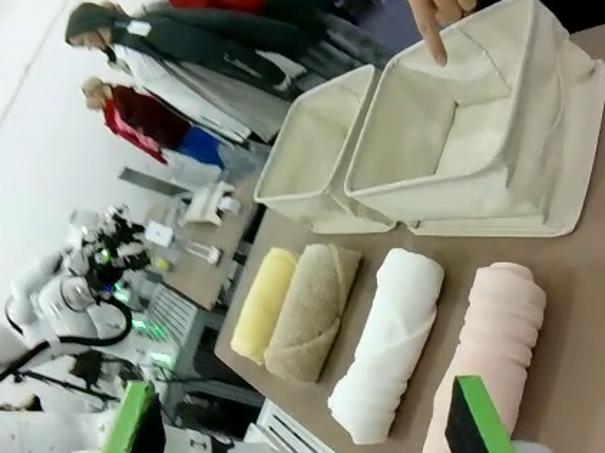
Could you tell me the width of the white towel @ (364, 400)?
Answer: Approximately 7.0 cm.
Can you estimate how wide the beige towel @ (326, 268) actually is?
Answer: Approximately 8.7 cm.
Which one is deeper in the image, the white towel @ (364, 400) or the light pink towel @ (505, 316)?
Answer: The white towel.
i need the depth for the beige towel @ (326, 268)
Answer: Approximately 76.1 cm.
